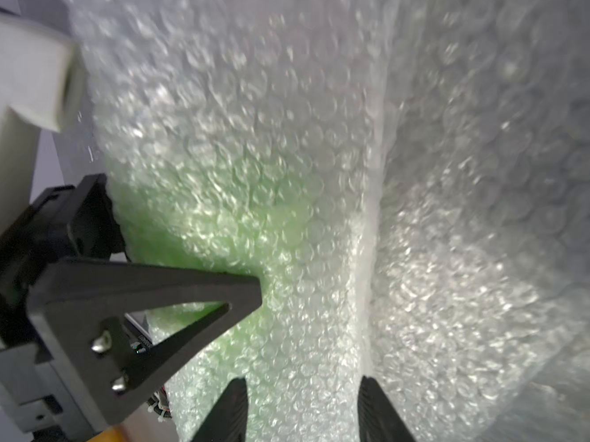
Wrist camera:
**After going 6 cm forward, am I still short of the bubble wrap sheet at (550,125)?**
Nope

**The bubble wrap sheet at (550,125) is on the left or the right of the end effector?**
right

